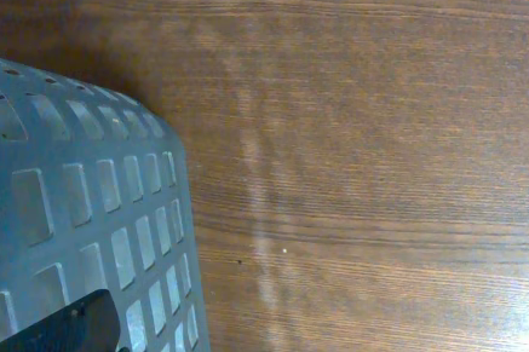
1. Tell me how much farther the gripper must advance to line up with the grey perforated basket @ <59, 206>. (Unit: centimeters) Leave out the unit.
5.6
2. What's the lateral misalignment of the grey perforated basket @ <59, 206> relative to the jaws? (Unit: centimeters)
9.7 left
